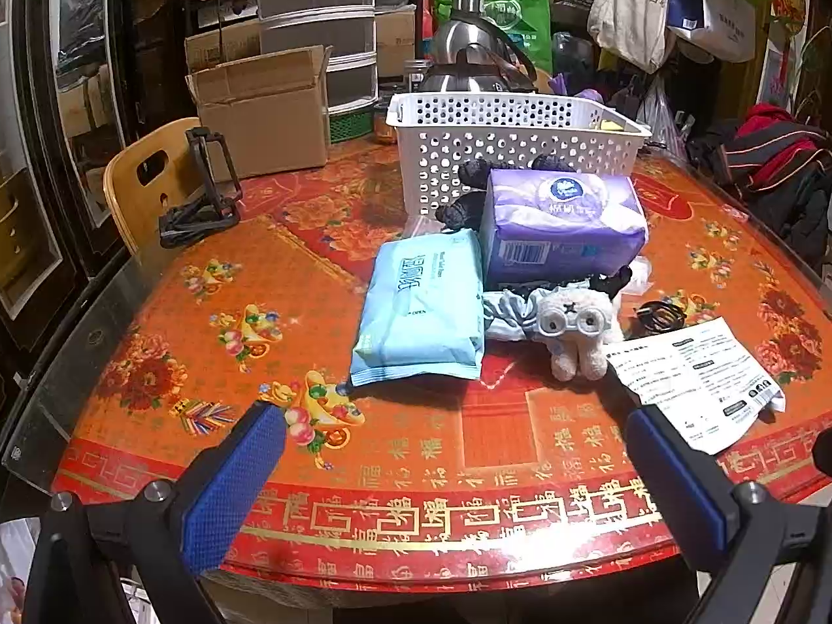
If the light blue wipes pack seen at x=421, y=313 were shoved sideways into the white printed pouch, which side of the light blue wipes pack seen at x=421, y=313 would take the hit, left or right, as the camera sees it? right
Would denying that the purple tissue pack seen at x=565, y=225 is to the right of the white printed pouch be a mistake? no
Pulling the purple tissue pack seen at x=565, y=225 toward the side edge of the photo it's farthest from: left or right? left
